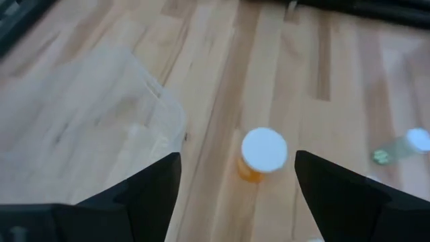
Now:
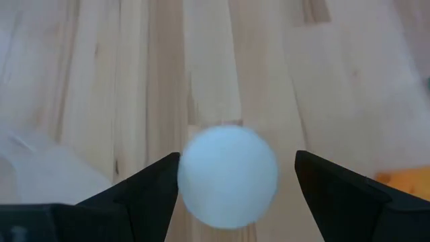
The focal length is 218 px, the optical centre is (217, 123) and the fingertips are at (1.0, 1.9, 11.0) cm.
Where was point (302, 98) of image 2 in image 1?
[302, 136]
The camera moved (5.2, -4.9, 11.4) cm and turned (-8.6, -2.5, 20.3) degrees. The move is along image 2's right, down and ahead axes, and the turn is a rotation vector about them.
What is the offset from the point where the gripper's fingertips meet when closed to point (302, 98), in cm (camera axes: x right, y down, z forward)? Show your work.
Same point in image 1: (302, 136)
Lens distortion: small
Without the rotation = (302, 136) rotated by (8.6, 2.5, -20.3) degrees = (308, 71)
Shift in y = 71 - 98 = -27 px
Pixels from centre = 71 - 123 = -52 px
Depth = (focal length · move down - pixels from centre · move ahead) / shift = (218 · (-4.9) - (-52) · 11.4) / (-27) = (-1068.2 - (-592.8)) / (-27) = -475.4 / (-27) = 17.6 cm
Right of the camera = (x - centre x) · depth / focal length = (302 - 217) · 17.6 / 218 = 6.9 cm
Down from the camera = (y - centre y) · depth / focal length = (98 - 123) · 17.6 / 218 = -2.0 cm
Offset = (right, down, depth) - fingertips = (6.9, -2.0, 17.6) - (1.0, 1.9, 11.0) = (5.9, -3.9, 6.6) cm
Between the fingers? no
